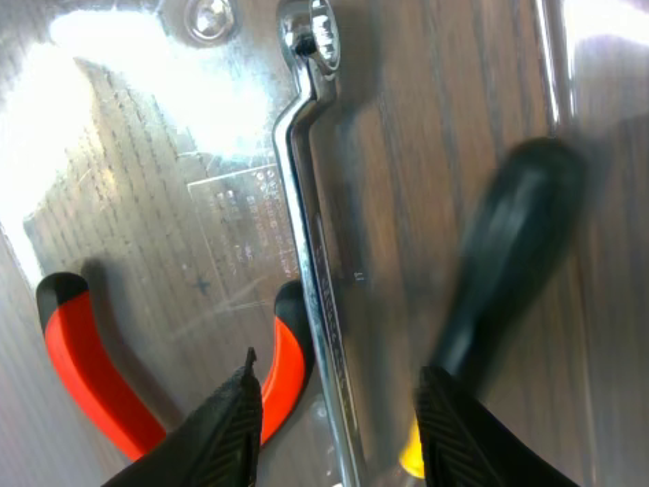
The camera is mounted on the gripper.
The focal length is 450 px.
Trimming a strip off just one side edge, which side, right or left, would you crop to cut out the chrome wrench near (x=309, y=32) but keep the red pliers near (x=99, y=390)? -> Right
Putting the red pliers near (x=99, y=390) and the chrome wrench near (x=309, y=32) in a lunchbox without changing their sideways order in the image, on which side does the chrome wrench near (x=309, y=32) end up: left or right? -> Right
